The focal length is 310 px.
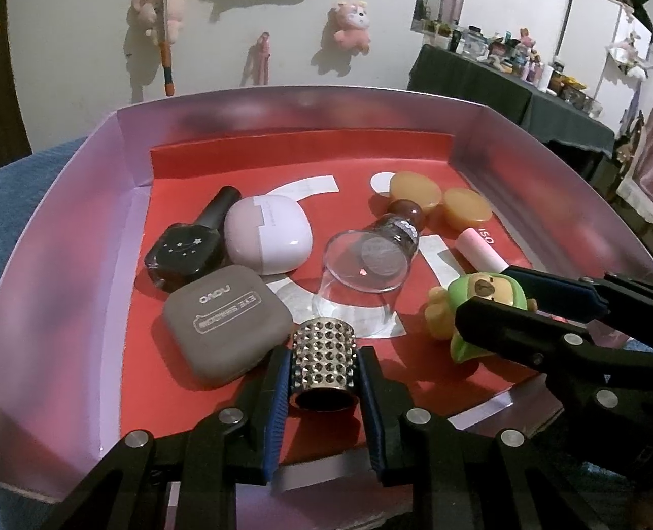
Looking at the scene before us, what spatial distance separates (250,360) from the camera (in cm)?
11.4

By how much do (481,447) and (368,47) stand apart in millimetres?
1428

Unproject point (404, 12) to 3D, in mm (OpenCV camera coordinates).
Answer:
(364, -1171, 1069)

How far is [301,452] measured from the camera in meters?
0.103

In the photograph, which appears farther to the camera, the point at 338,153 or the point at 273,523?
the point at 338,153

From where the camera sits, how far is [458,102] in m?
0.233

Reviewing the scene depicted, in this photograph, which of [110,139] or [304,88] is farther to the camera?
[304,88]

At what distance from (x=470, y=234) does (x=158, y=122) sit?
222 mm

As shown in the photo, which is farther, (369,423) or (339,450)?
(339,450)

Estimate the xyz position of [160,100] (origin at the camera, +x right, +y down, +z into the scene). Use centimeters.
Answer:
(-11.3, -11.5, 17.3)

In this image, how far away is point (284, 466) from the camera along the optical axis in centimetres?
9.8

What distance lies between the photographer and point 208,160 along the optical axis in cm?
21.3

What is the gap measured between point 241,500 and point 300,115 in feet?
0.771

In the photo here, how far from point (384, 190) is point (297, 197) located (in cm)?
6.7

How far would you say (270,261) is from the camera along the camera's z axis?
149 mm

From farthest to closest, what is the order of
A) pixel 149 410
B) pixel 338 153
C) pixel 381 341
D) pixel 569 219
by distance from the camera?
1. pixel 338 153
2. pixel 569 219
3. pixel 381 341
4. pixel 149 410

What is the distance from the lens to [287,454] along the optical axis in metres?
0.102

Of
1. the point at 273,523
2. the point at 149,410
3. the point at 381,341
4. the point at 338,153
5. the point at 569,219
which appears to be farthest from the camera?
the point at 338,153

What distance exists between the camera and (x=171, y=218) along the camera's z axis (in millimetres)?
187

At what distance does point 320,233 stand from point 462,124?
17.9 centimetres

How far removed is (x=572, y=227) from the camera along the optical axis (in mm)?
178

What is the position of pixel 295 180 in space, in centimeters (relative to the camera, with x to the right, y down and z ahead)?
(-2.3, -6.3, 22.5)

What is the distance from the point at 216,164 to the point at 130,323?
13.5cm
